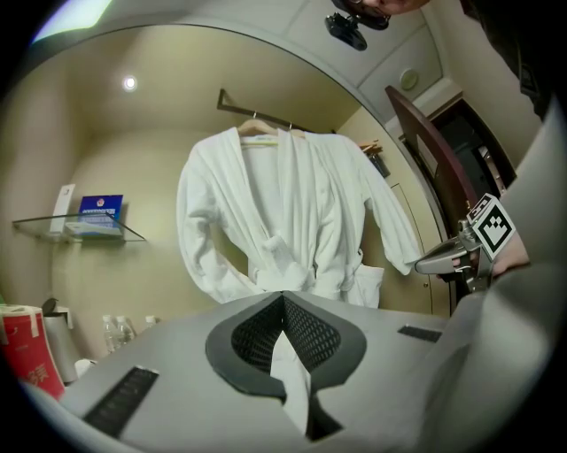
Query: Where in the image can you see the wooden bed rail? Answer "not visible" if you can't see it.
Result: not visible
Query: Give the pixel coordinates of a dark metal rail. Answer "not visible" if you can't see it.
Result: (238, 110)
